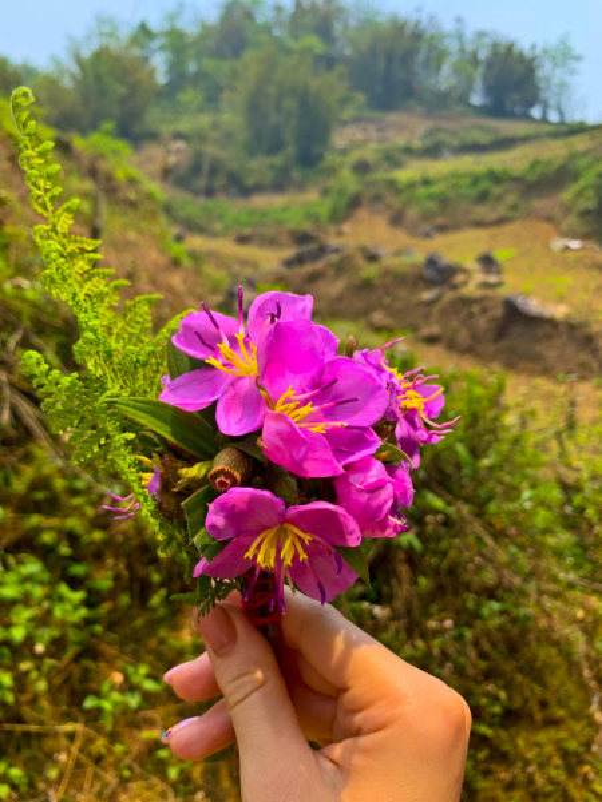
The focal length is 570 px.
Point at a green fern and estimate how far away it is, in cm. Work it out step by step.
Position in the image: (99, 349)
Opposite edges: (15, 92), (199, 606)
Apparent size = √((199 - 15)² + (606 - 92)²) = 546 px
Physical size ≈ 19.4 cm
Depth = focal length × physical size / apparent size = 570 × 19.4 / 546 = 20.3 cm
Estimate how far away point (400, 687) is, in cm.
25.1
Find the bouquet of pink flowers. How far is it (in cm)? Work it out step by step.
Position in the image: (229, 421)
Opposite edges: (12, 112), (373, 538)
Apparent size = √((373 - 12)² + (538 - 112)²) = 558 px
Physical size ≈ 19.4 cm
Depth = focal length × physical size / apparent size = 570 × 19.4 / 558 = 19.8 cm
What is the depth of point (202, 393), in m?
0.202
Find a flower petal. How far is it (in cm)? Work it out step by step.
Position in the image: (290, 358)
Opposite edges: (273, 401), (305, 321)
Apparent size = √((305 - 273)² + (401 - 321)²) = 86 px
Physical size ≈ 2.9 cm
Depth = focal length × physical size / apparent size = 570 × 2.9 / 86 = 19.2 cm
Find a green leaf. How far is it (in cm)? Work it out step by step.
Position in the image: (170, 424)
Opposite edges: (110, 398), (218, 448)
Apparent size = √((218 - 110)² + (448 - 398)²) = 119 px
Physical size ≈ 4.2 cm
Depth = focal length × physical size / apparent size = 570 × 4.2 / 119 = 20.1 cm
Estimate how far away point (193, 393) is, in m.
0.203
